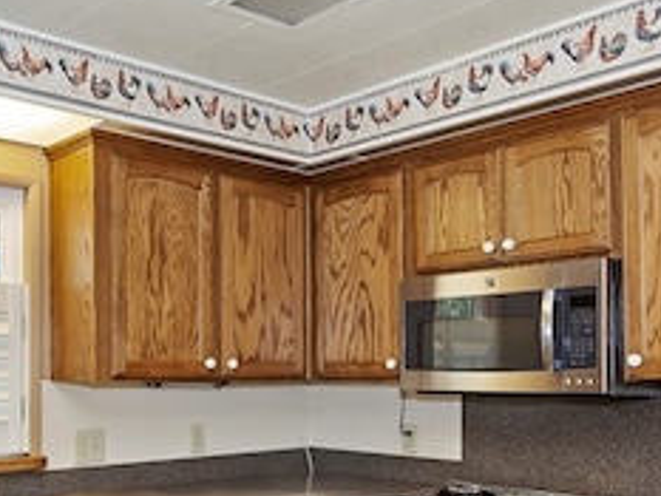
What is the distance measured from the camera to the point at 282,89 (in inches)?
133

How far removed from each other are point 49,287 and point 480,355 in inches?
61.7

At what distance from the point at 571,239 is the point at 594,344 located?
1.15 ft

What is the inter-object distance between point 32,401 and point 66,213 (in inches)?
27.4

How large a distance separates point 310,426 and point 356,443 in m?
0.26

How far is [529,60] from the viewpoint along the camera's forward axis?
2.96 metres

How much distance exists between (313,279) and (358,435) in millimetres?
748

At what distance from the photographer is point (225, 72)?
3.16 meters

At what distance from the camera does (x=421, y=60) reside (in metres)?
3.16

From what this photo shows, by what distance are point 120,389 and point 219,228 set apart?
29.3 inches

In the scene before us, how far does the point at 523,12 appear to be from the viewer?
9.12ft

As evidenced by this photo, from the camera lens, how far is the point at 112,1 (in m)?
2.52

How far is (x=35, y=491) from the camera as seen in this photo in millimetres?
2876

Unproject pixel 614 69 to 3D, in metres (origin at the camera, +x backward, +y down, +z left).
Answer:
(-2.74, -0.51, -0.81)

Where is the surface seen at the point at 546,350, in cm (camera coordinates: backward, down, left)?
(-281, 34, -67)

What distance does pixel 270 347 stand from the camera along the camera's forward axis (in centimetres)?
342

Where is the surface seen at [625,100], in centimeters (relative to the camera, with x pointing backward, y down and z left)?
(-282, -43, -87)

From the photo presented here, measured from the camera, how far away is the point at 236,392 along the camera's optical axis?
3.67 metres
